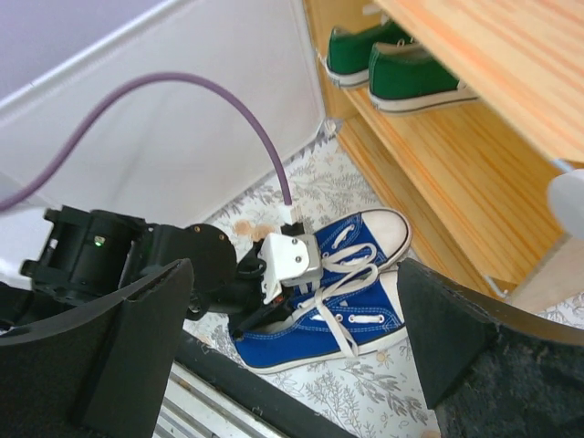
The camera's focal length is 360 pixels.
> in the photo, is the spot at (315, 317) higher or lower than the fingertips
lower
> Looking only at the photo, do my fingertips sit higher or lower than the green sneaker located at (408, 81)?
lower
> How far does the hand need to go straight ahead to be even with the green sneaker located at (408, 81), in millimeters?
~294 millimeters
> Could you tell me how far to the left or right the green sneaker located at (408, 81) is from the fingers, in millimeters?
right: 126 millimeters
